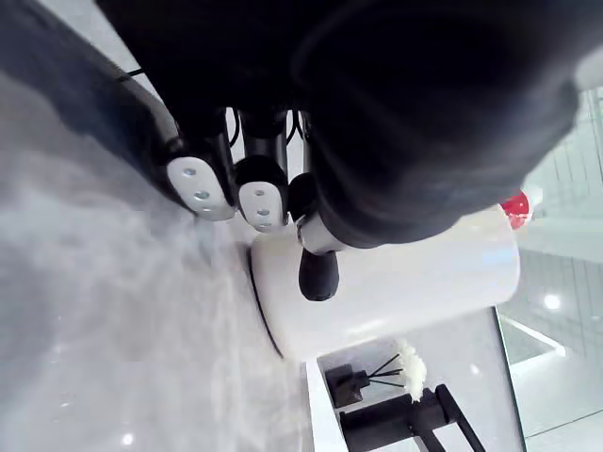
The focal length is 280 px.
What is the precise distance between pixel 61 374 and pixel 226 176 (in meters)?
0.079

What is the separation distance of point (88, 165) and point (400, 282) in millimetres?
151

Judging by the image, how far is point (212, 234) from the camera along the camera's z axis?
128 mm

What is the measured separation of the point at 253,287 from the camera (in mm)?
166

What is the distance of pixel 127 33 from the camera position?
2.47 inches

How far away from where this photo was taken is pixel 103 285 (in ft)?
0.197

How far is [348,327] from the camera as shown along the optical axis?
6.67 inches

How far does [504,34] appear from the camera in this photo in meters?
0.039

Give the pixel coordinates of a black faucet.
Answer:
[405, 425]

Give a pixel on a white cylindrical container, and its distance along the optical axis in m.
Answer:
(415,283), 0.168 m

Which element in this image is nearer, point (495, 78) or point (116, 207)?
point (495, 78)

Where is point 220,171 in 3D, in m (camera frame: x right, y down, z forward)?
(-0.032, -0.023, 0.103)

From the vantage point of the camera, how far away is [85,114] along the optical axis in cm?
7.9

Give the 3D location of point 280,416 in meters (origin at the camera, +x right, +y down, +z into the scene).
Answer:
(-0.015, 0.085, 0.137)

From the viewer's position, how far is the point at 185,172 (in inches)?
3.82

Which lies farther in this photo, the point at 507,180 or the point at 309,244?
the point at 309,244

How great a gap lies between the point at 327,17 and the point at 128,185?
0.072 meters

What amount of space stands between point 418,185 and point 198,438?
79 mm

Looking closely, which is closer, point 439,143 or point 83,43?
point 439,143
